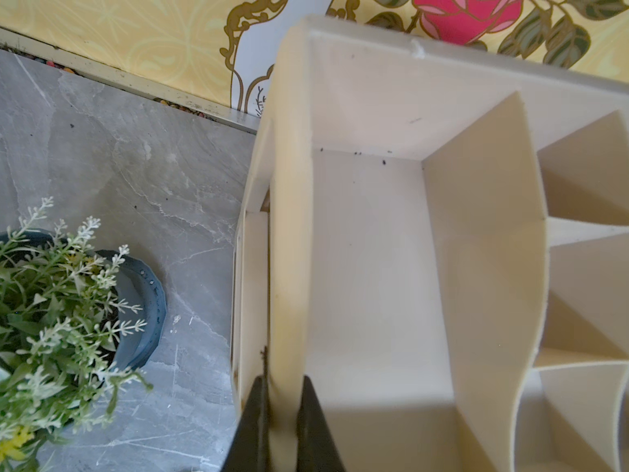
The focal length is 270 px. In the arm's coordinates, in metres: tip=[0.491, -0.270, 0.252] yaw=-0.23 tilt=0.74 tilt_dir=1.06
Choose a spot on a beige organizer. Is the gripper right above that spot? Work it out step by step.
Beige organizer: pixel (397, 303)
Where the gripper would land: (277, 392)
Error right in the picture ≈ 0.082 m
Error up in the picture ≈ 0.030 m
Picture right, in the arm's axes = (cos(yaw), sin(yaw)) = (cos(-0.23), sin(-0.23)) = (0.974, -0.228)
Picture up, in the arm's axes = (-sin(yaw), cos(yaw)) = (0.228, 0.974)
Move = error right × picture right + error up × picture up = 0.082 × (0.974, -0.228) + 0.030 × (0.228, 0.974) = (0.087, 0.011) m
Target = tip + move = (0.491, -0.270) + (0.087, 0.011) = (0.578, -0.259) m
Length of the move = √(0.087² + 0.011²) = 0.088 m
Lined up (within 0.02 m)? 0.088 ≥ 0.02, so no
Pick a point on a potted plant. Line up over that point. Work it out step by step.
Potted plant: pixel (9, 321)
Where the gripper would land: (277, 392)
Error right in the picture ≈ -0.129 m
Error up in the picture ≈ 0.020 m
Picture right, in the arm's axes = (cos(yaw), sin(yaw)) = (cos(-0.23), sin(-0.23)) = (0.974, -0.228)
Picture up, in the arm's axes = (-sin(yaw), cos(yaw)) = (0.228, 0.974)
Move = error right × picture right + error up × picture up = -0.129 × (0.974, -0.228) + 0.020 × (0.228, 0.974) = (-0.121, 0.049) m
Target = tip + move = (0.491, -0.270) + (-0.121, 0.049) = (0.370, -0.221) m
Length of the move = √((-0.121)² + 0.049²) = 0.131 m
Already lined up (within 0.02 m)? 0.131 ≥ 0.02, so no
